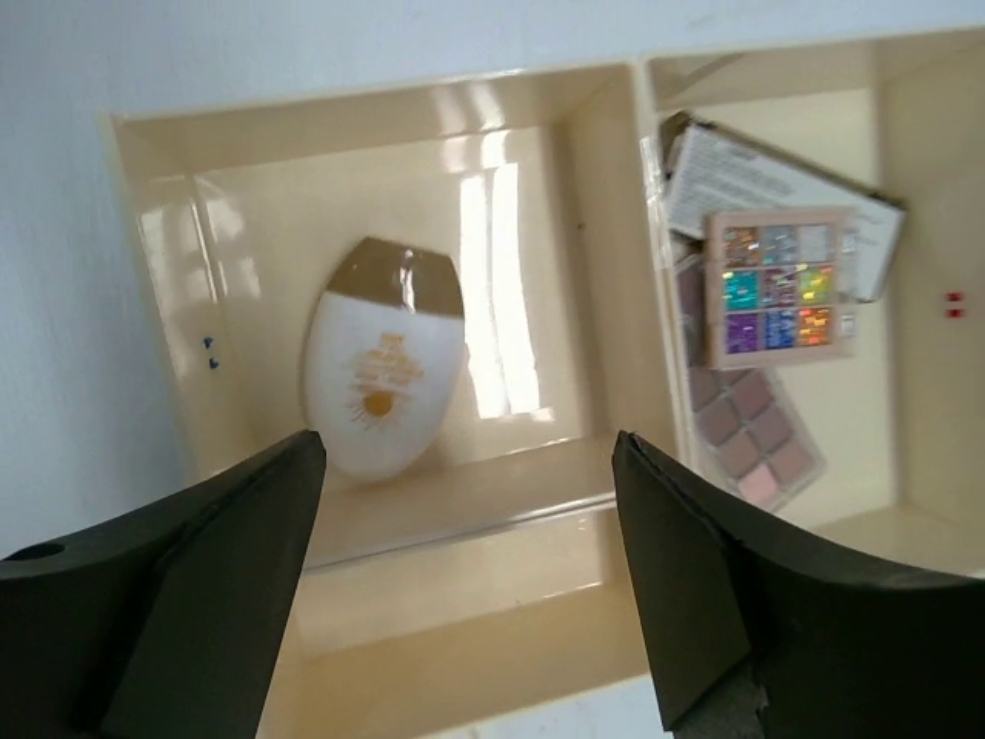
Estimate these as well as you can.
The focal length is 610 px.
Prompt: From the wrist camera's view, if the gripper slides left, is it moving toward or away from the multicoloured palette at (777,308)?
Response: away from

Prompt: With x increasing rightward, is the step dx from the image centre to the multicoloured palette positive?
Response: yes

